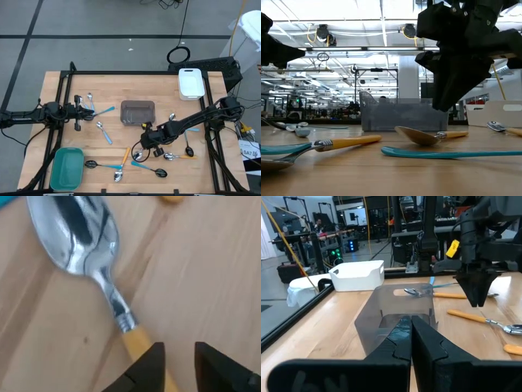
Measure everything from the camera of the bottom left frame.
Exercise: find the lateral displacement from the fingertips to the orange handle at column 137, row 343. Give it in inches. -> 0.8in to the left
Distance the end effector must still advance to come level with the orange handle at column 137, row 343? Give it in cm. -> about 2.8cm
